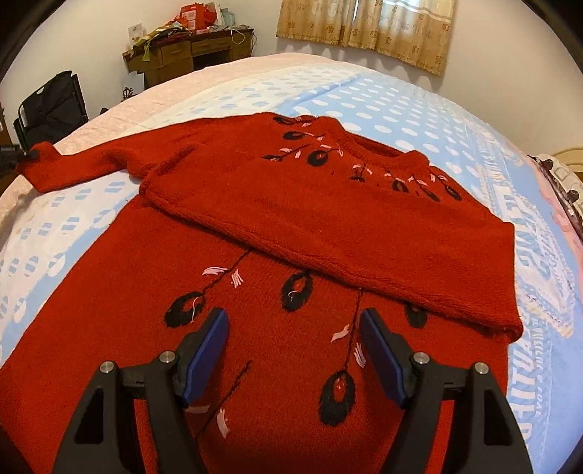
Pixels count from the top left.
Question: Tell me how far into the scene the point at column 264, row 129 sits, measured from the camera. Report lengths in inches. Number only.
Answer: 10.5

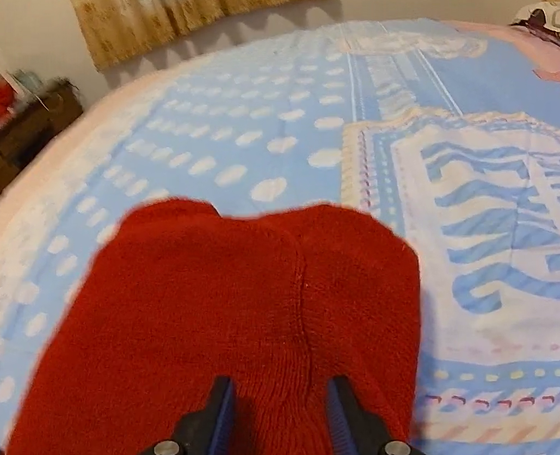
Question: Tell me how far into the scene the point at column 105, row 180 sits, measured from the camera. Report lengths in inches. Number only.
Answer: 16.9

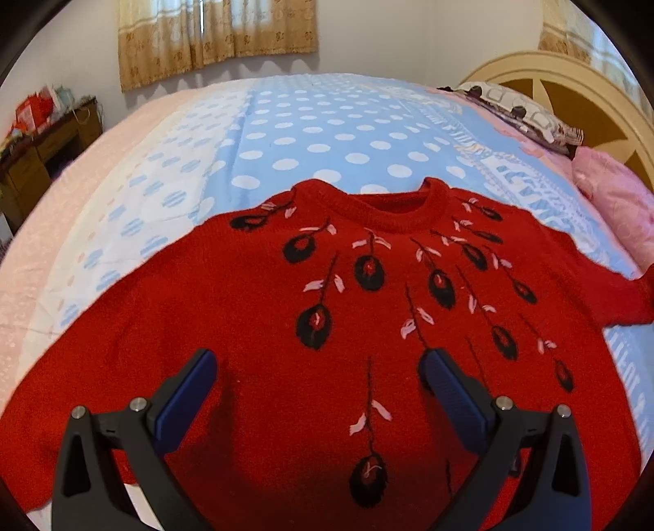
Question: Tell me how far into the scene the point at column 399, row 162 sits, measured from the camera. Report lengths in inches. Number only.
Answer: 11.2

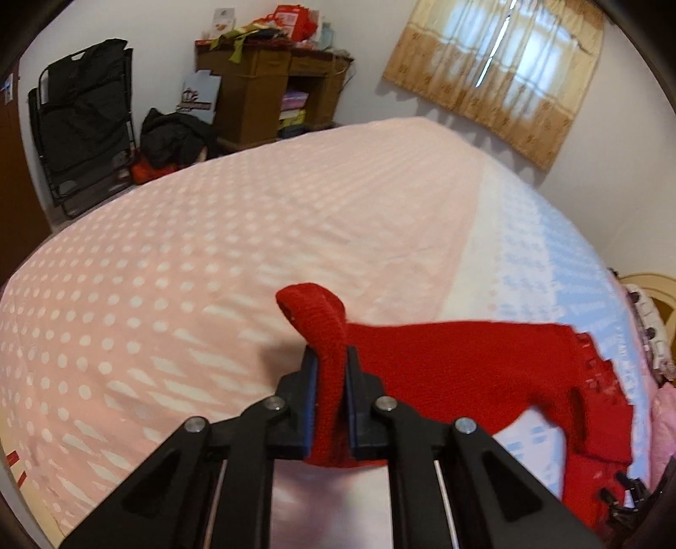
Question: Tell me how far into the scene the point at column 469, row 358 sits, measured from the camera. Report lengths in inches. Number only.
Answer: 7.7

